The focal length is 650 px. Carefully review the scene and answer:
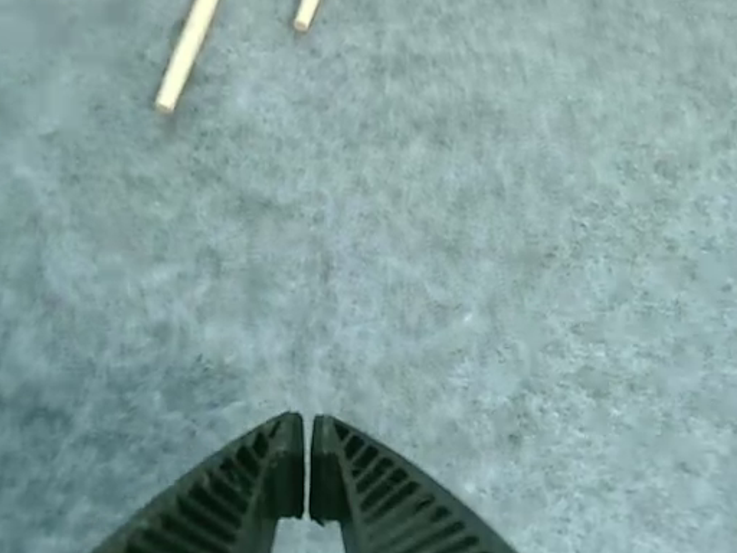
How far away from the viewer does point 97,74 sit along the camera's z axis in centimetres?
20.2

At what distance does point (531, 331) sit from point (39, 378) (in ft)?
0.45

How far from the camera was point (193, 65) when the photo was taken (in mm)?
211

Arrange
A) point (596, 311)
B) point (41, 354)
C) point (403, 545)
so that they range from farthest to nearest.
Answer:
point (596, 311) → point (41, 354) → point (403, 545)

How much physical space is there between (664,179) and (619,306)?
56 millimetres

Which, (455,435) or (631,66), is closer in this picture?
(455,435)

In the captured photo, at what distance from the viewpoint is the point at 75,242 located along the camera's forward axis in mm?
178

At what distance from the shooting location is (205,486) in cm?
10.0

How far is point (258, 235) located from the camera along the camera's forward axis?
19.2 cm

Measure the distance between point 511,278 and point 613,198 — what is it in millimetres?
52

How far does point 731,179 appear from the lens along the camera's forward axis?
0.24 m

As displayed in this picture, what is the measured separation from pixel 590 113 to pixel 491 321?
9.5 centimetres

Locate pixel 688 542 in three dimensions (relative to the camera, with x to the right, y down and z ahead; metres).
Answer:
(0.090, 0.075, 0.182)

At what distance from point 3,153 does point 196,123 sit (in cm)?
5.5

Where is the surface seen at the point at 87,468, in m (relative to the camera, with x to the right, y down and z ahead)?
(-0.068, 0.047, 0.155)

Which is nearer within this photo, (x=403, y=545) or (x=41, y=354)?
(x=403, y=545)

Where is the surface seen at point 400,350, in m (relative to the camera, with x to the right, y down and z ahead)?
(0.009, 0.021, 0.186)

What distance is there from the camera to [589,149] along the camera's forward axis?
0.23 m

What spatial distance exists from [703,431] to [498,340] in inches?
2.67

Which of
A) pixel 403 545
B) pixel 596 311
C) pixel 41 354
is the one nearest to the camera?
pixel 403 545

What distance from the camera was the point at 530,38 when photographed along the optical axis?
9.80 inches

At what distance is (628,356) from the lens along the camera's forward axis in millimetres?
201

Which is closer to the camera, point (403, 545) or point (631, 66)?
point (403, 545)
